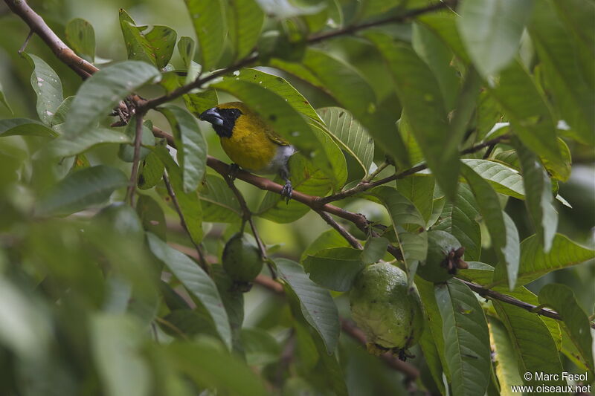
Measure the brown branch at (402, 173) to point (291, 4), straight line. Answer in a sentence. I'd say 6.1 in.
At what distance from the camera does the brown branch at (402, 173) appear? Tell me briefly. Somewhere near 23.5 in.
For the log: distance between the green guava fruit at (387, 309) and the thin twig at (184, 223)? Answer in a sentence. It's about 6.6 in.
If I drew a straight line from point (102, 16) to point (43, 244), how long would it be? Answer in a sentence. I'd say 21.9 in.
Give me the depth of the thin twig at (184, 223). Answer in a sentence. The thin twig at (184, 223) sits about 27.0 in away.
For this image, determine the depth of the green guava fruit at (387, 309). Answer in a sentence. It's roughly 24.1 in from the lens.
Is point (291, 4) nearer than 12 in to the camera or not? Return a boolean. false
